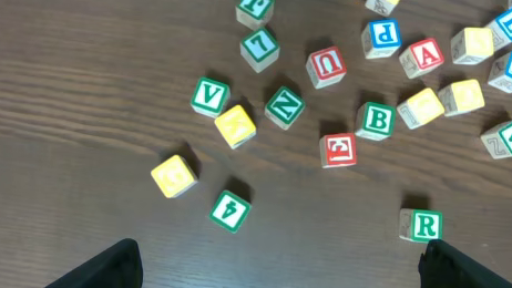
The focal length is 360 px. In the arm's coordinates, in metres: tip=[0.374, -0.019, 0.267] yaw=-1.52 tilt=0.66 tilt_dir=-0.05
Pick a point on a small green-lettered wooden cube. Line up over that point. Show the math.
Small green-lettered wooden cube: at (287, 105)
Spot straight below the gripper: (255, 219)
Error right in the image ~ 0.029 m
Error up in the image ~ 0.111 m
Image right, in the arm's axes = (cos(yaw), sin(yaw)) = (cos(-1.52), sin(-1.52)) = (0.051, -0.999)
Image up, in the arm's axes = (-sin(yaw), cos(yaw)) = (0.999, 0.051)
Move = error right * image right + error up * image up = 0.029 * (0.051, -0.999) + 0.111 * (0.999, 0.051) = (0.112, -0.023) m
New position = tip + move = (0.374, -0.019) + (0.112, -0.023) = (0.486, -0.042) m
Length of the move = sqrt(0.112**2 + (-0.023)**2) = 0.114 m
Lined up already (within 0.02 m)? 0.114 >= 0.02, so no
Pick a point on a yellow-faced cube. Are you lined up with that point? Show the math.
Yellow-faced cube: at (235, 125)
Spot straight below the gripper: (255, 219)
Error right in the image ~ -0.021 m
Error up in the image ~ 0.089 m
Image right, in the arm's axes = (cos(yaw), sin(yaw)) = (cos(-1.52), sin(-1.52)) = (0.051, -0.999)
Image up, in the arm's axes = (-sin(yaw), cos(yaw)) = (0.999, 0.051)
Move = error right * image right + error up * image up = -0.021 * (0.051, -0.999) + 0.089 * (0.999, 0.051) = (0.088, 0.026) m
New position = tip + move = (0.374, -0.019) + (0.088, 0.026) = (0.462, 0.007) m
Length of the move = sqrt(0.088**2 + 0.026**2) = 0.092 m
Lined up (within 0.02 m)? 0.092 >= 0.02, so no
